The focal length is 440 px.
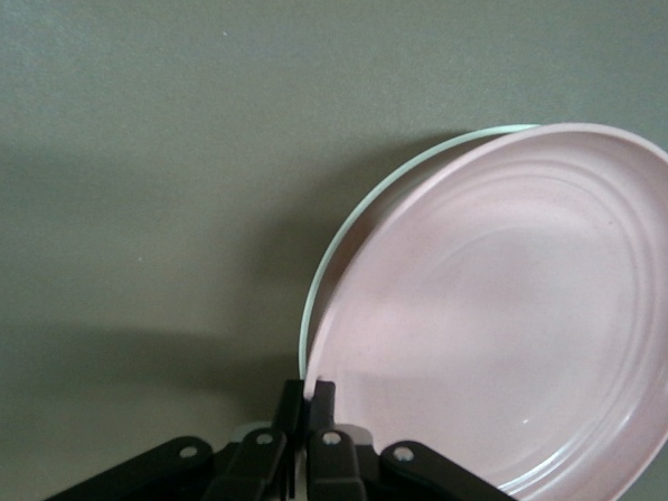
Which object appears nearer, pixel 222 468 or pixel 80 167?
pixel 222 468

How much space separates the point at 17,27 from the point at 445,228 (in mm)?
175

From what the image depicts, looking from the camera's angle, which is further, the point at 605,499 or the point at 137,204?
the point at 605,499

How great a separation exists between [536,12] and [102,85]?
0.184 metres

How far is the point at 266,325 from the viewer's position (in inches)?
7.88

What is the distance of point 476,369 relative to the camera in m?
0.197

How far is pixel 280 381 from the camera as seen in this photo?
0.207m

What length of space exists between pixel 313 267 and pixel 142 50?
0.111 m

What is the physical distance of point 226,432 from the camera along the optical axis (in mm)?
208

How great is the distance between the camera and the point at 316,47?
17.8 cm

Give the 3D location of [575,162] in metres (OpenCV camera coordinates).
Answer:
(0.091, -0.033, 0.162)

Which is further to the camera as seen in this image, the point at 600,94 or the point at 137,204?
the point at 600,94

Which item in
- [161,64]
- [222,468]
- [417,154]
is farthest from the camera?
[417,154]

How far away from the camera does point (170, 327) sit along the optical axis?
0.192m

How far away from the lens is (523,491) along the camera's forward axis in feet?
0.678

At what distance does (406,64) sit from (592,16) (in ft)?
0.295

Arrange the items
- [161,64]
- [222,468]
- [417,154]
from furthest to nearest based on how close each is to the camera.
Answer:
[417,154] → [161,64] → [222,468]

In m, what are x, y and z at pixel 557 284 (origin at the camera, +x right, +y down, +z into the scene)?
(0.100, 0.015, 0.192)

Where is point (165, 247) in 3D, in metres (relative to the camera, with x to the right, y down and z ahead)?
(-0.072, -0.001, 0.185)

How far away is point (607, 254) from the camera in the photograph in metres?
0.187

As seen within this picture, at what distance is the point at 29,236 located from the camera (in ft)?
0.572

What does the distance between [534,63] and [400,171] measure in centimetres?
7.9
